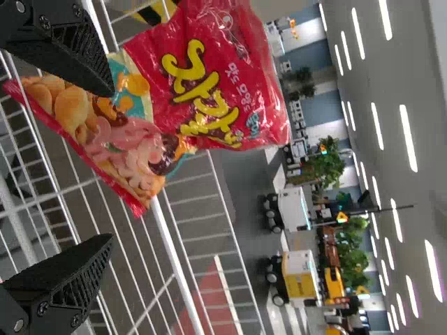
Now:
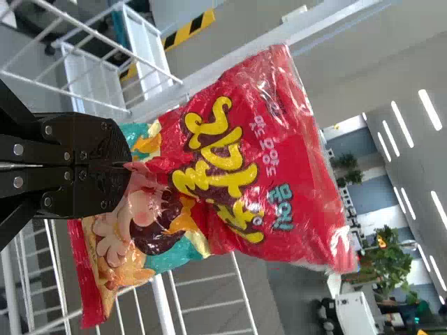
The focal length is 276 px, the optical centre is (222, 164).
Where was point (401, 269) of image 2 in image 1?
[336, 171]
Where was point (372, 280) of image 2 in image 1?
[311, 181]
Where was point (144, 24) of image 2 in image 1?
out of view
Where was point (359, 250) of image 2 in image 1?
[303, 157]
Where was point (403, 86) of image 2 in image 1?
out of view
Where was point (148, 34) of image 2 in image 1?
out of view
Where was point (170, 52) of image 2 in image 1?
out of view
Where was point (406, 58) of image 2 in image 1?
out of view
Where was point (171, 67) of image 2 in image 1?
out of view
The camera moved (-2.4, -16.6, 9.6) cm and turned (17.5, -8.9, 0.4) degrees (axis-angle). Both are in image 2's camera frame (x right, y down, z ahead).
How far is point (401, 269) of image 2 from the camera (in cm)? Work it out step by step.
Same point in image 1: (336, 171)
Lens distortion: small
Without the rotation = (336, 171) rotated by (-17.5, 8.9, -0.4) degrees = (400, 262)
Shift in y = 262 - 269 = -7 px, too small to triangulate
Depth by eye ~ 698.6 cm
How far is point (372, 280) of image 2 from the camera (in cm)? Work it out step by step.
Same point in image 1: (311, 181)
Lens distortion: small
Without the rotation = (311, 181) rotated by (-17.5, 8.9, -0.4) degrees = (371, 274)
Shift in y = 274 - 280 = -6 px, too small to triangulate
Depth by eye ~ 666.9 cm
